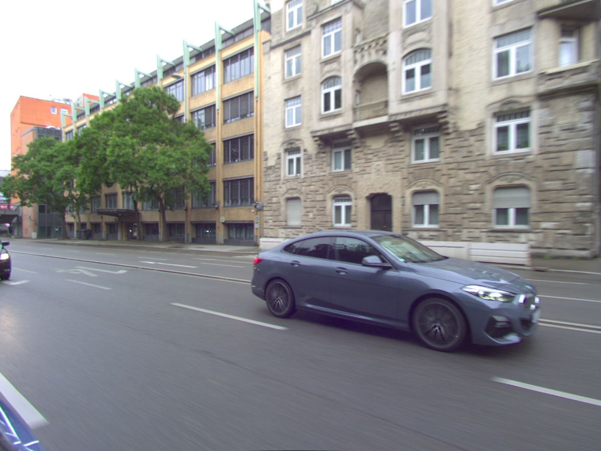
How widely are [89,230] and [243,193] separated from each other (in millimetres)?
38371

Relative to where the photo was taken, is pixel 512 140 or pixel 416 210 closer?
pixel 512 140

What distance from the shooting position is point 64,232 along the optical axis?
69.3 meters

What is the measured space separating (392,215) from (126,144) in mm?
21695

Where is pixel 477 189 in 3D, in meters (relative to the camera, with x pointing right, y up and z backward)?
(8.35, 1.65, -17.75)

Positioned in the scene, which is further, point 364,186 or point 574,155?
point 364,186

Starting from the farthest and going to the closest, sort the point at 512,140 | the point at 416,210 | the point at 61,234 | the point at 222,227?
1. the point at 61,234
2. the point at 222,227
3. the point at 416,210
4. the point at 512,140

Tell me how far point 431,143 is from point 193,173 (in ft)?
70.9

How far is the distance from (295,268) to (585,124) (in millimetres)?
15361

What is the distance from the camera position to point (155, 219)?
4741 cm

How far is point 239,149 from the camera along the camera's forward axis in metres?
40.1

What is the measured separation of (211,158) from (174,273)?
96.1 ft

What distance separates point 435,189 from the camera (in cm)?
1913

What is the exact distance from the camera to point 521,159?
54.3 feet

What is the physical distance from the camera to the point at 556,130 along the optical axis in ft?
51.3

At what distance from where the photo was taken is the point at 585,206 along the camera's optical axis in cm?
1507

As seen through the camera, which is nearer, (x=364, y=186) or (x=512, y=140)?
(x=512, y=140)

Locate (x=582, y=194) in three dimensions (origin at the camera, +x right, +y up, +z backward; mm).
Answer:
(11335, 1222, -15167)

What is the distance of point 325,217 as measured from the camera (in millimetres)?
23661

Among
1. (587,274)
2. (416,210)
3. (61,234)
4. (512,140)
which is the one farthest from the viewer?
(61,234)

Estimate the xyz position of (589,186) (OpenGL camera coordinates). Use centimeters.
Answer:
(1151, 151, -1498)

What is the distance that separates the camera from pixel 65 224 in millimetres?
56292

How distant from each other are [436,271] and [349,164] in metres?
18.1
